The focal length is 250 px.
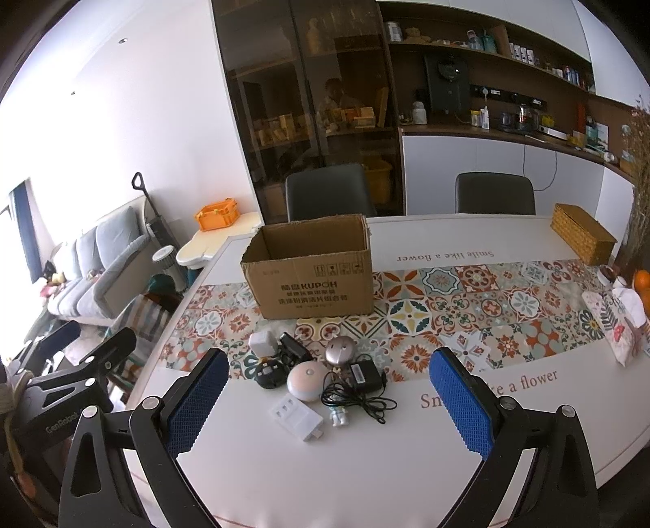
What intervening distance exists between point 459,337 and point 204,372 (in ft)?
1.432

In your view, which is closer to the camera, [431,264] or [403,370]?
[403,370]

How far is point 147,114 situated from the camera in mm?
1272

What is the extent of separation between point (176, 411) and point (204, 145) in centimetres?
194.5

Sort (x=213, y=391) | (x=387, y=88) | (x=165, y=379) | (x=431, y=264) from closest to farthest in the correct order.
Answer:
(x=213, y=391) → (x=165, y=379) → (x=431, y=264) → (x=387, y=88)

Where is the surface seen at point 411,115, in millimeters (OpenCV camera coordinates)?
(474, -946, 1163)

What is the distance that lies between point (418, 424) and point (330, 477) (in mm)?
147

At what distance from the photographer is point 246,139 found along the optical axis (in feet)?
3.879

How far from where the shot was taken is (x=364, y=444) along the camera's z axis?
29.8 cm

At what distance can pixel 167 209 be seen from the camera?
1.813 metres

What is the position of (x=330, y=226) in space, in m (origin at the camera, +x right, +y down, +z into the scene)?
(0.002, -0.115, 0.528)

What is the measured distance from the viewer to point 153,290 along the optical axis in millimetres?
618

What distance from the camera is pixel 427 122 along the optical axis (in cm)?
114.5

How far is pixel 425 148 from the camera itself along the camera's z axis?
101.8 centimetres

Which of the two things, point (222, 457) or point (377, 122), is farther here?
point (377, 122)

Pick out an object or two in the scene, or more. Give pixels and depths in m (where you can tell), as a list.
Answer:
- black round gadget (270, 376): 0.385 m
- small white figurine (339, 416): 0.323 m
- patterned pouch (614, 321)
- white flat adapter (295, 416): 0.333 m
- open cardboard box (313, 270): 0.425 m
- white cube charger (262, 343): 0.423 m

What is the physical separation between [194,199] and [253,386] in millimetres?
1856

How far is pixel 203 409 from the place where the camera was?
0.084 metres
